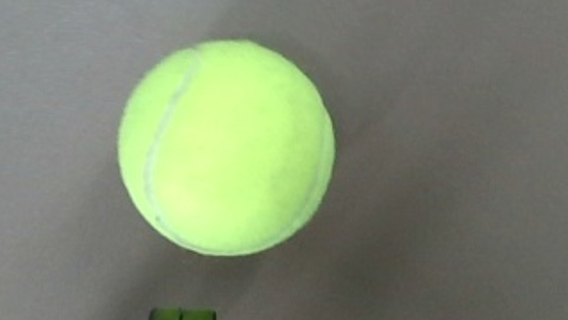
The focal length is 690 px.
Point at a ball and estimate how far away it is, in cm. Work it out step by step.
Pixel: (225, 147)
Opposite edges: (118, 148), (334, 148)
Size in the image = 334 - 118 = 216 px
Actual size ≈ 5.8 cm
Depth = focal length × actual size / size in the image = 690 × 5.8 / 216 = 18.5 cm
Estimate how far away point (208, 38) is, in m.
0.233
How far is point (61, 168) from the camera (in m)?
0.236
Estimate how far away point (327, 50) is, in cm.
23.5
